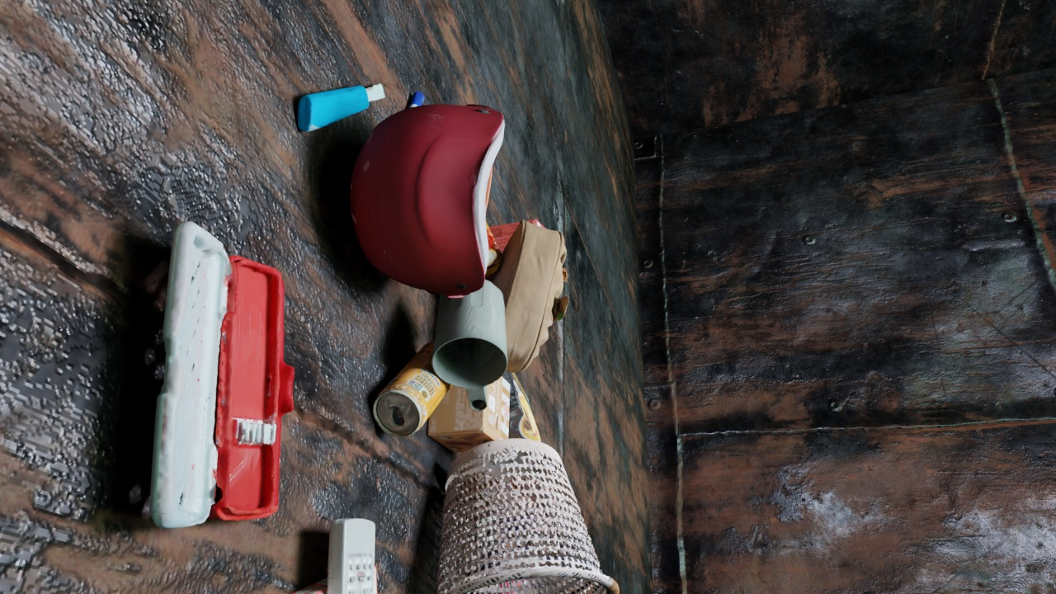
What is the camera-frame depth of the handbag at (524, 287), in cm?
102.9
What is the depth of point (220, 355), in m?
0.525
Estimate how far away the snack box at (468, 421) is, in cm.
98.5
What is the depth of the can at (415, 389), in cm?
86.7
